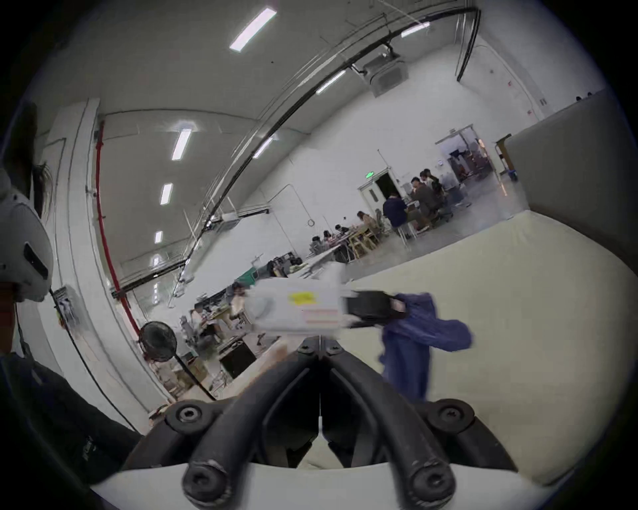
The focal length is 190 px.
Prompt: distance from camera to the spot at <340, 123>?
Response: around 6456mm

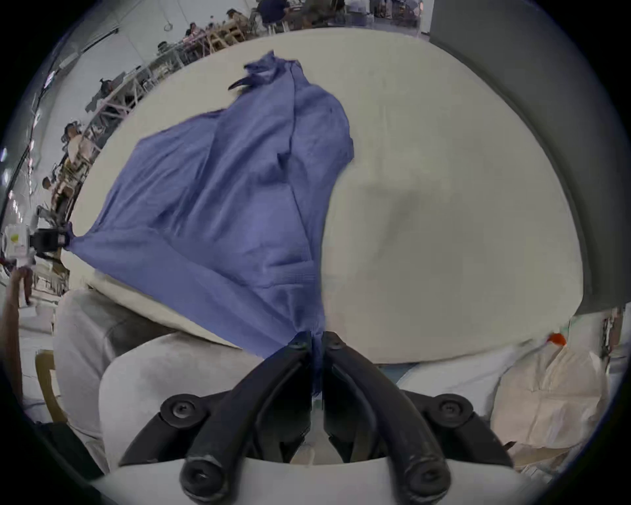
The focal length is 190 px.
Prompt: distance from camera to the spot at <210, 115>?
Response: around 260mm

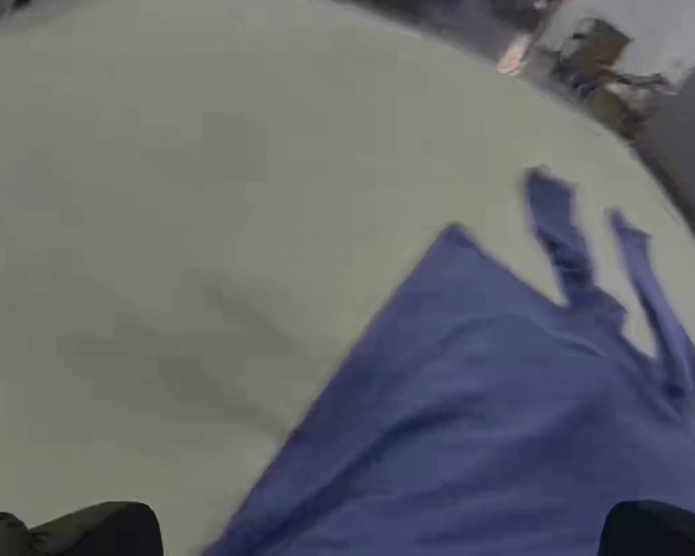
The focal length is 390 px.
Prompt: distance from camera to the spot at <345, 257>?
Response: around 369mm

